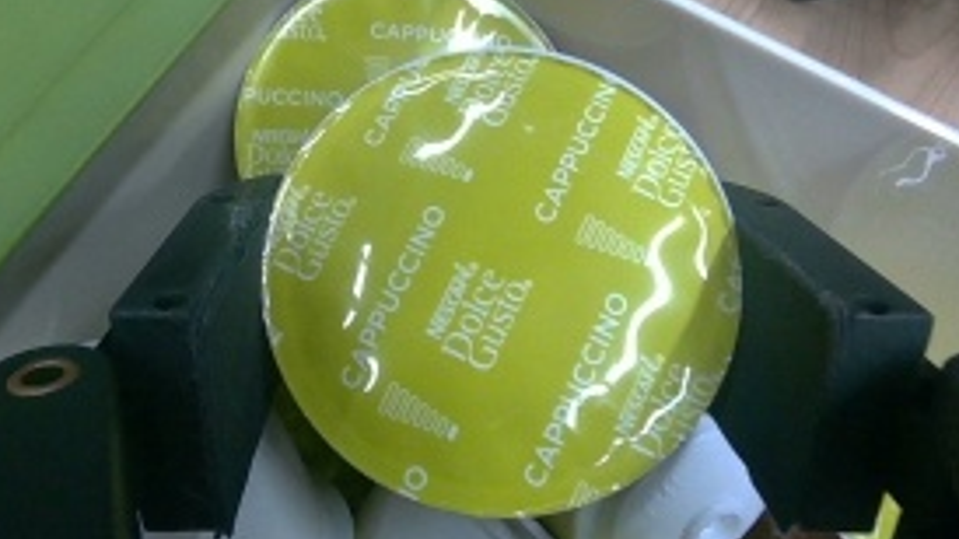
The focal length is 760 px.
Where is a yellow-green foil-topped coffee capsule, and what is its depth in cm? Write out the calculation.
Position in the image: (502, 302)
Endpoints: (264, 281), (736, 281)
Apparent size = 736 - 264 = 472 px
Physical size ≈ 4.7 cm
Depth = focal length × physical size / apparent size = 760 × 4.7 / 472 = 7.6 cm
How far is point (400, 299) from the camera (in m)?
0.07
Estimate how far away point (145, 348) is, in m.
0.07
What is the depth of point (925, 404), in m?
0.07
